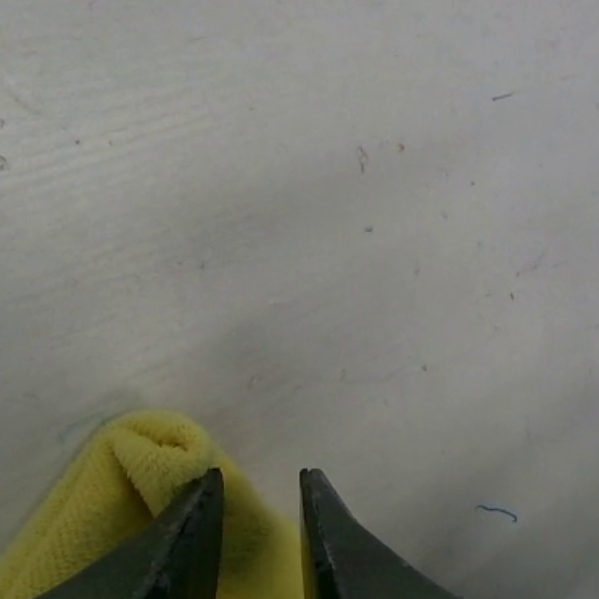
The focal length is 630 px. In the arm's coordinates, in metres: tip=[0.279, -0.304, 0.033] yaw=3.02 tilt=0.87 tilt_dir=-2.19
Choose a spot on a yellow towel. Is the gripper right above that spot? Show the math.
Yellow towel: pixel (142, 458)
Going straight down, the gripper lands at: (225, 458)
Error right in the image ~ -0.026 m
Error up in the image ~ 0.006 m
Image right, in the arm's axes = (cos(yaw), sin(yaw)) = (cos(3.02), sin(3.02)) = (-0.993, 0.121)
Image up, in the arm's axes = (-sin(yaw), cos(yaw)) = (-0.121, -0.993)
Move = error right * image right + error up * image up = -0.026 * (-0.993, 0.121) + 0.006 * (-0.121, -0.993) = (0.025, -0.009) m
New position = tip + move = (0.279, -0.304) + (0.025, -0.009) = (0.304, -0.313) m
Distance to move = sqrt(0.025**2 + (-0.009)**2) = 0.027 m
Lined up (within 0.02 m)? 0.027 >= 0.02, so no
